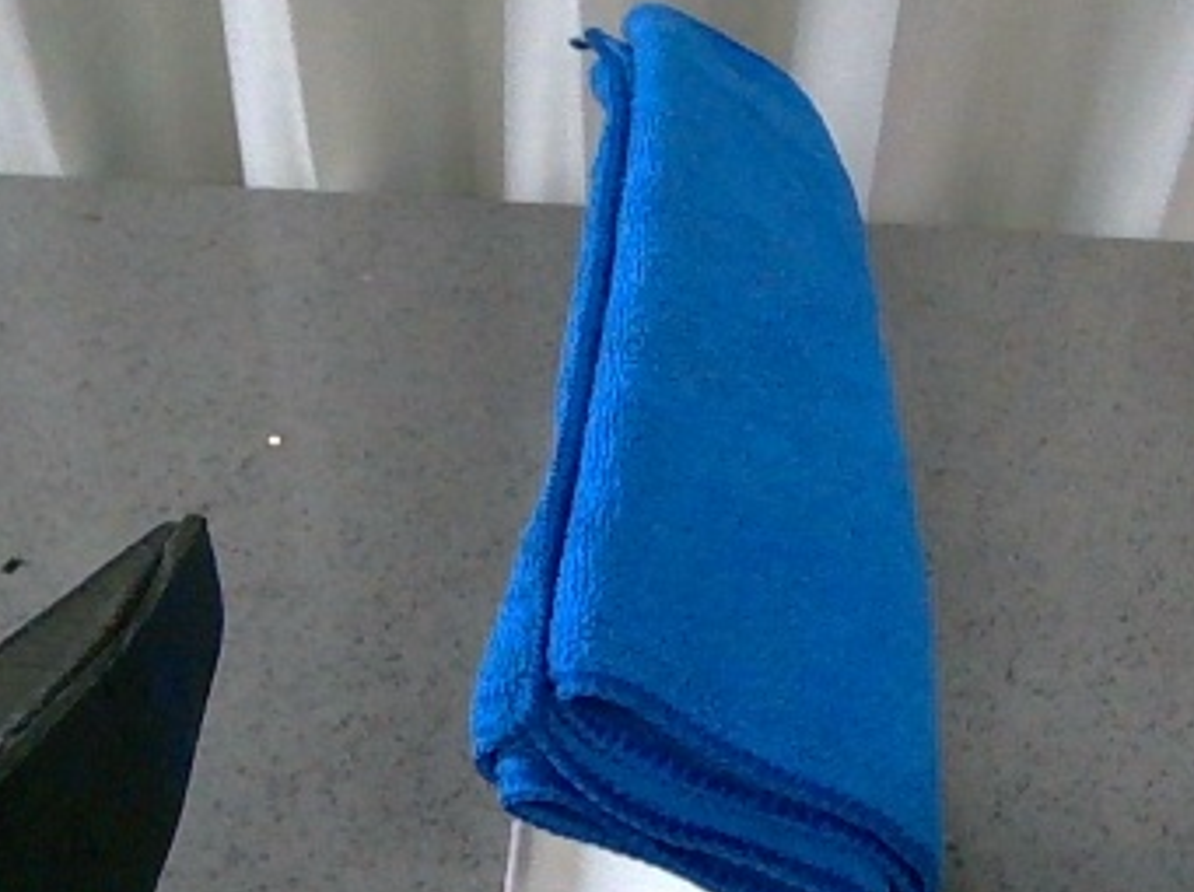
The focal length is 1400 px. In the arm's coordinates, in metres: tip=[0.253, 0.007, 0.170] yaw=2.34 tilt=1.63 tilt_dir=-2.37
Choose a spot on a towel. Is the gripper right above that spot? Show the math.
Towel: at (733, 477)
Spot straight below the gripper: below the picture
Gap right in the picture: about 0.017 m
Gap up in the picture: about 0.191 m
Picture right, in the arm's axes = (cos(yaw), sin(yaw)) = (cos(2.34), sin(2.34)) = (-0.696, 0.718)
Picture up, in the arm's axes = (-sin(yaw), cos(yaw)) = (-0.718, -0.696)
Move = gap right * picture right + gap up * picture up = 0.017 * (-0.696, 0.718) + 0.191 * (-0.718, -0.696) = (-0.149, -0.121) m
Goal = tip + move = (0.253, 0.007) + (-0.149, -0.121) = (0.104, -0.114) m
Distance to move = sqrt((-0.149)^2 + (-0.121)^2) = 0.192 m
Lined up (within 0.02 m)? 0.192 >= 0.02, so no
